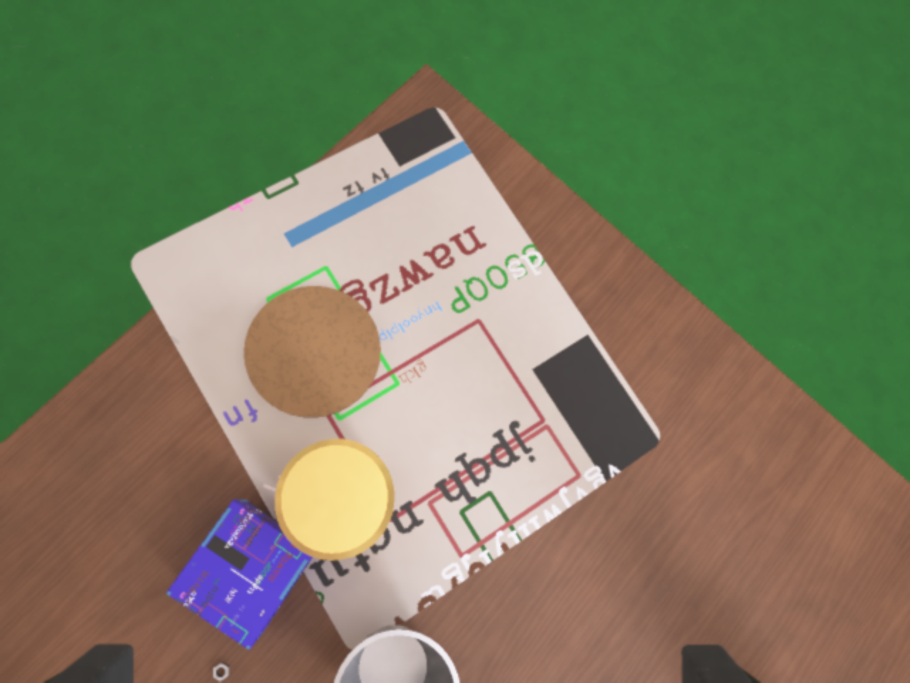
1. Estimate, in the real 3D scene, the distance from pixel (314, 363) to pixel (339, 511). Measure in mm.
161
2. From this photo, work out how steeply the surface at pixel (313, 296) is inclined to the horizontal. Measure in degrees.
0
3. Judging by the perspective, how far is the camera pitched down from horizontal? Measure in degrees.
75
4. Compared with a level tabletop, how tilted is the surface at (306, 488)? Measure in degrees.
0
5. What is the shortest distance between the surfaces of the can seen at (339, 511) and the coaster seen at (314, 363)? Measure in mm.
29
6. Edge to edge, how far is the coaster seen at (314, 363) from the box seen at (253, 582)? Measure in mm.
67
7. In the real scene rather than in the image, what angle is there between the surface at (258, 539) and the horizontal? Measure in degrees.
0
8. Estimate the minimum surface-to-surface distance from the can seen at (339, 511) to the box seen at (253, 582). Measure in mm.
6
